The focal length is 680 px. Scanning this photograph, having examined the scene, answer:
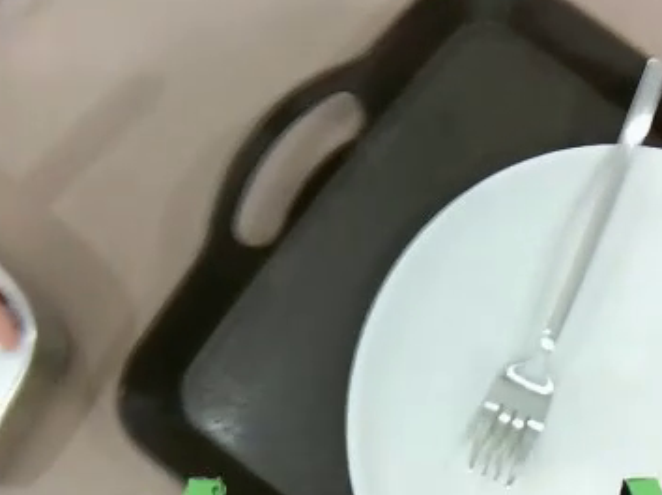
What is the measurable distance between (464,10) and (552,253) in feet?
0.450

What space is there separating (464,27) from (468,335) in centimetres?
16.1

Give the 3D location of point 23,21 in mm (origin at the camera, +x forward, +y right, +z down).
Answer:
(365, -186, -137)

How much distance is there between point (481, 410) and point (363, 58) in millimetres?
180

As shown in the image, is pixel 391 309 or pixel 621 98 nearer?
pixel 391 309

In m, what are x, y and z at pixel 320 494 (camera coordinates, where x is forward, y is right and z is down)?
(0.299, -0.007, 0.113)

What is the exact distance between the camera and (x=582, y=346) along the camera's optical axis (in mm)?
291

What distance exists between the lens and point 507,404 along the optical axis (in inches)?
11.39

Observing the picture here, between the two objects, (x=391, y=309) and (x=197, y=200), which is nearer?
(x=391, y=309)

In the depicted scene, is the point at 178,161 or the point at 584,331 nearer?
the point at 584,331

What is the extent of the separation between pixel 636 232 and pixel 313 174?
0.157 meters

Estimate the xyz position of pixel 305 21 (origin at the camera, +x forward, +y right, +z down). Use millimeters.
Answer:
(346, -16, -119)

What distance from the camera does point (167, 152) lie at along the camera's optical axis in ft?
1.111

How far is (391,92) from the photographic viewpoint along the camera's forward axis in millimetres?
334

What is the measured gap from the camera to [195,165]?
336mm

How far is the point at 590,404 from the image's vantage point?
28.7cm

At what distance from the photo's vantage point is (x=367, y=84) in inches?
13.11

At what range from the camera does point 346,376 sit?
0.309 metres

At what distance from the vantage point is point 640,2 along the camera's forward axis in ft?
1.101

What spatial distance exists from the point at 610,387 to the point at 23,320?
26.5 centimetres

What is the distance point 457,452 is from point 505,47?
0.204 meters
